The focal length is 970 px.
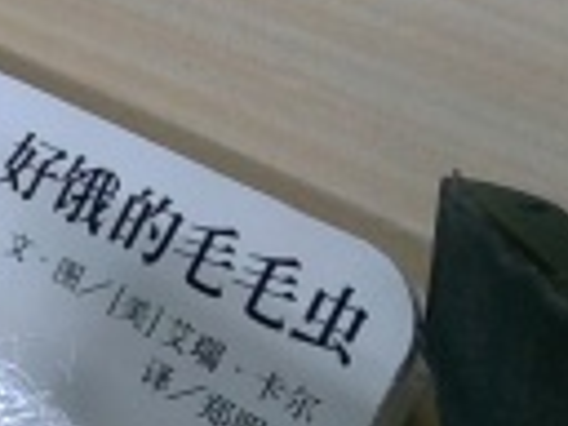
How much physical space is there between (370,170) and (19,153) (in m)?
0.049

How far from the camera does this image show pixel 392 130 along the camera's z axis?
13.7 cm

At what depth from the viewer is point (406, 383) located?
12.3 cm

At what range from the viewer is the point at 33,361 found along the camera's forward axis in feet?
0.408

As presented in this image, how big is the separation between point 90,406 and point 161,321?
0.56 inches

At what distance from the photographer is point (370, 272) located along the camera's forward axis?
0.393 ft

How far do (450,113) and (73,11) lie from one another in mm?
61

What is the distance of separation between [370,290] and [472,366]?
28 mm

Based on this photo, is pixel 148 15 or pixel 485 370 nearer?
pixel 485 370

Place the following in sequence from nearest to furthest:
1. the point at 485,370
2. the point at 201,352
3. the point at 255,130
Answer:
the point at 485,370 < the point at 201,352 < the point at 255,130

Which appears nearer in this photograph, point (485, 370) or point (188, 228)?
point (485, 370)

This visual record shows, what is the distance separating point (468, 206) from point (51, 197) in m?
0.059

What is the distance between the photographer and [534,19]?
5.35 inches

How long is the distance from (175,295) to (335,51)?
0.044m

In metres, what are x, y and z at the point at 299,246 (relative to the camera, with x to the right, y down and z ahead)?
(0.002, 0.004, 0.122)

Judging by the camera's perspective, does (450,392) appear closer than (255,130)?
Yes

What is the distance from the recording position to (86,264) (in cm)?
12.6

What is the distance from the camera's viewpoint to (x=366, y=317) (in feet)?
0.390

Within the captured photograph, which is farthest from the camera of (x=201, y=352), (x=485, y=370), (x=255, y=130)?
(x=255, y=130)

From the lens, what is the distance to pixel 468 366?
0.093 meters

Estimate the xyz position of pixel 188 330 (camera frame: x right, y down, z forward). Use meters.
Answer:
(-0.012, 0.015, 0.122)

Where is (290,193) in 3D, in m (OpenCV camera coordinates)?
(0.000, -0.003, 0.138)

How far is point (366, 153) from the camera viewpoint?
5.39 inches
